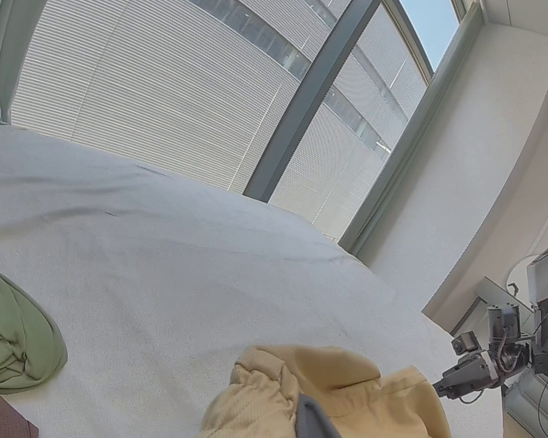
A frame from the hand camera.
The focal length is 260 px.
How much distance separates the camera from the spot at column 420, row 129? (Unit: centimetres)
Around 192.6 centimetres

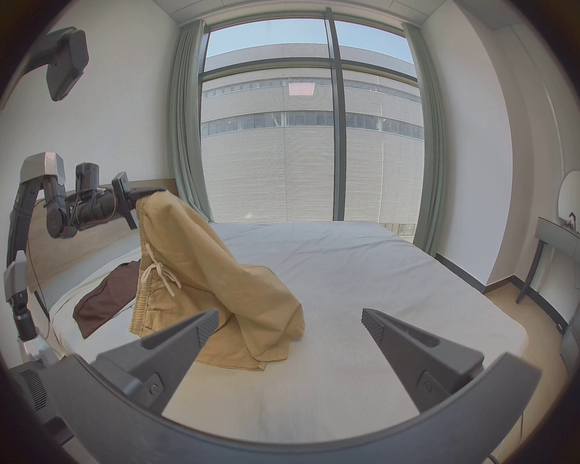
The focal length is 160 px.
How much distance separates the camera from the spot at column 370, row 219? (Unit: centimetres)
Around 146.2 centimetres

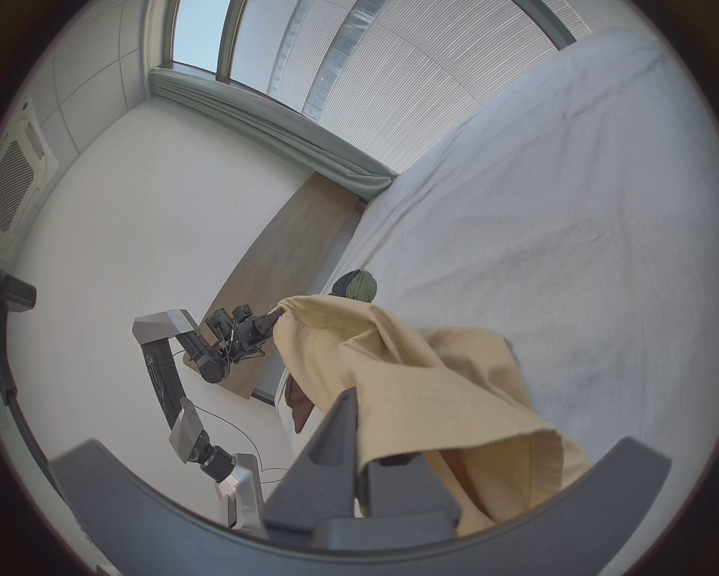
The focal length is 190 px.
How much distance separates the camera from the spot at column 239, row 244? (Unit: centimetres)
Around 101.4 centimetres

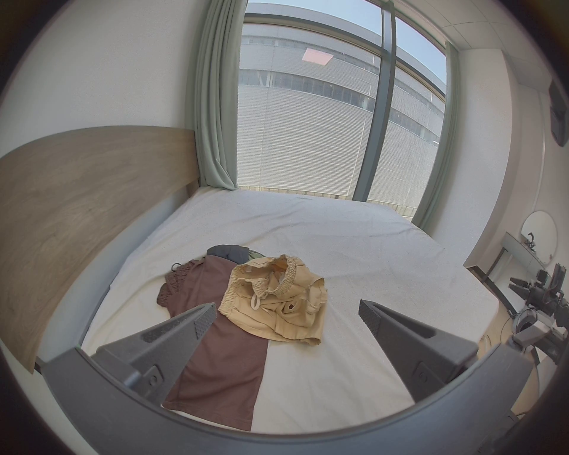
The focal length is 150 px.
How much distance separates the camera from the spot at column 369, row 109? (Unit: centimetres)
Around 117.1 centimetres

